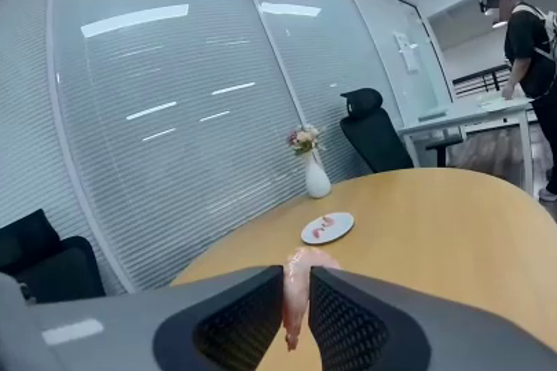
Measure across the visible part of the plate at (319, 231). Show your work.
True size: about 15.4 cm
Edges: (302, 240), (352, 216)
Size in pixels = sqrt((352 - 302)^2 + (240 - 216)^2) = 55 px
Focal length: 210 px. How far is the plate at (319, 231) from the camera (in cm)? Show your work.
Distance = focal length * true size / size in pixels = 210 * 15.4 / 55 = 58.8 cm
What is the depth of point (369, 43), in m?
1.631
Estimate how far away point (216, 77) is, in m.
0.947
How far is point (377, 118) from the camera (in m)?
1.267
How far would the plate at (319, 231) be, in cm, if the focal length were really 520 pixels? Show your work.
Distance = focal length * true size / size in pixels = 520 * 15.4 / 55 = 145.6 cm
